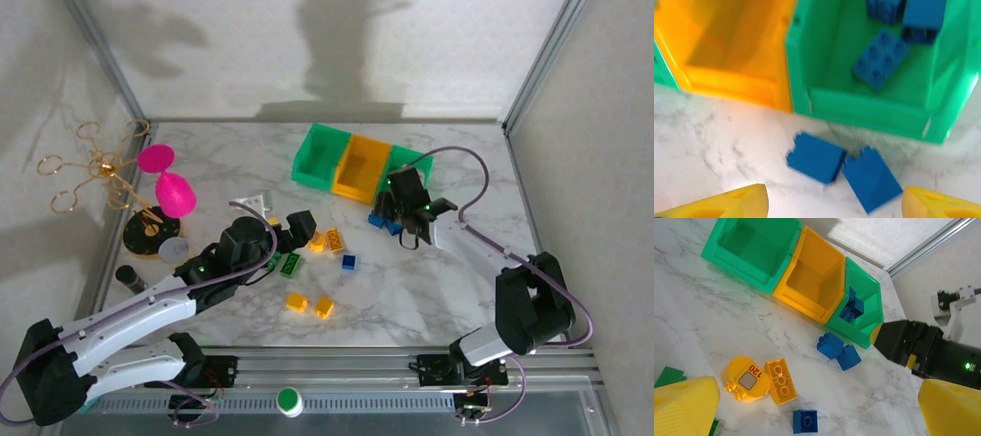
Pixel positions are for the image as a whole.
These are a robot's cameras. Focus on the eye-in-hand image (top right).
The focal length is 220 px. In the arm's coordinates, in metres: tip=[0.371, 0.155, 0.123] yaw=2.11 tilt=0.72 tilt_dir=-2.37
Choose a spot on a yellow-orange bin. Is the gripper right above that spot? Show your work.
Yellow-orange bin: pixel (727, 31)
Where the gripper would land: (855, 186)
Gap right in the picture ≈ -0.140 m
Gap up in the picture ≈ 0.161 m
Picture right, in the arm's axes = (cos(yaw), sin(yaw)) = (cos(2.11), sin(2.11)) = (-0.513, 0.858)
Picture up, in the arm's axes = (-sin(yaw), cos(yaw)) = (-0.858, -0.513)
Move = gap right * picture right + gap up * picture up = -0.140 * (-0.513, 0.858) + 0.161 * (-0.858, -0.513) = (-0.066, -0.203) m
Target = tip + move = (0.371, 0.155) + (-0.066, -0.203) = (0.305, -0.048) m
Length of the move = sqrt((-0.066)^2 + (-0.203)^2) = 0.213 m
Lined up (within 0.02 m)? 0.213 >= 0.02, so no
